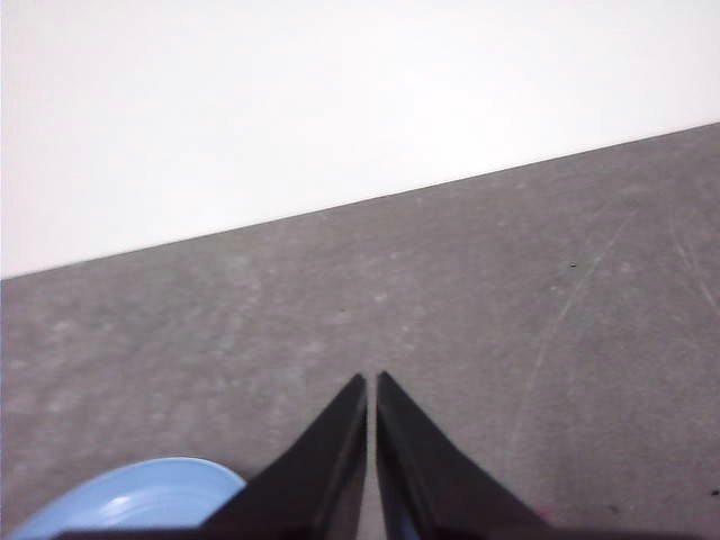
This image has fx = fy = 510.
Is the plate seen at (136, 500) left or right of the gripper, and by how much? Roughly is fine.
16 cm to the left or so.
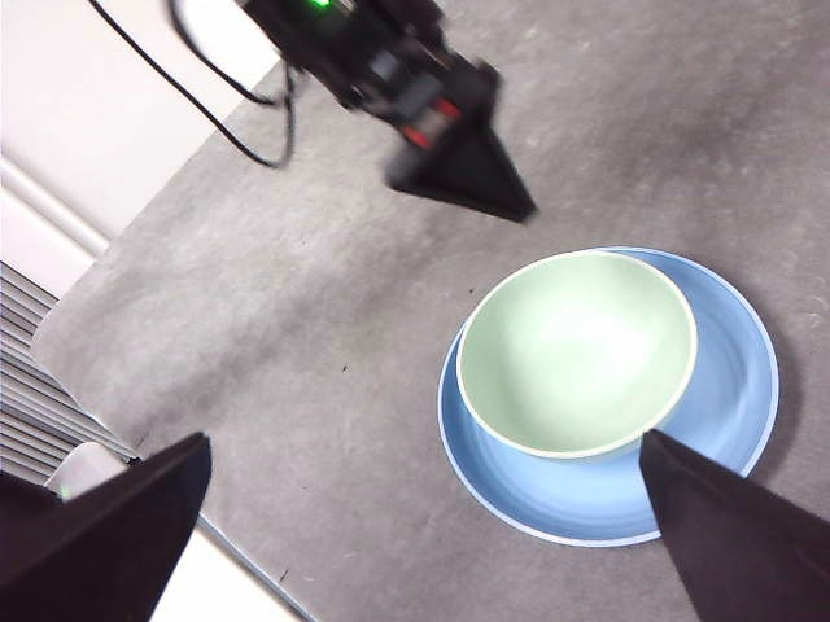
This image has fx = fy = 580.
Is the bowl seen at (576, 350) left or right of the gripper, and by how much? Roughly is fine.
10 cm to the right or so.
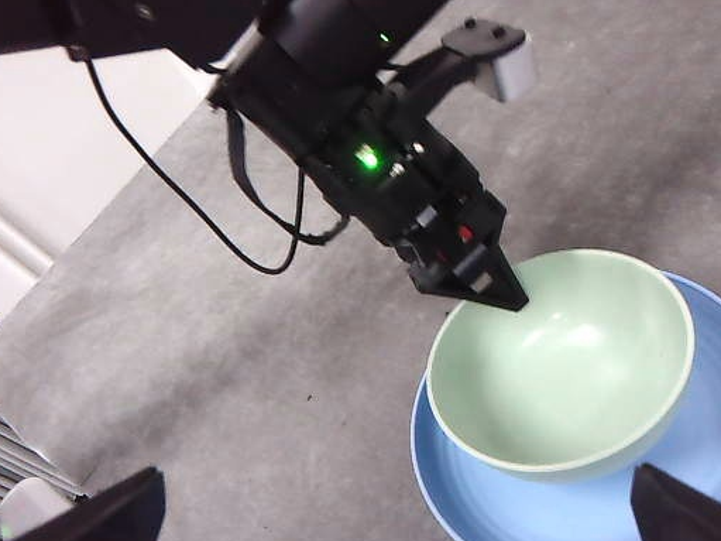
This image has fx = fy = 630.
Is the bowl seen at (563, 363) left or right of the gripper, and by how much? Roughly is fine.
10 cm to the right or so.
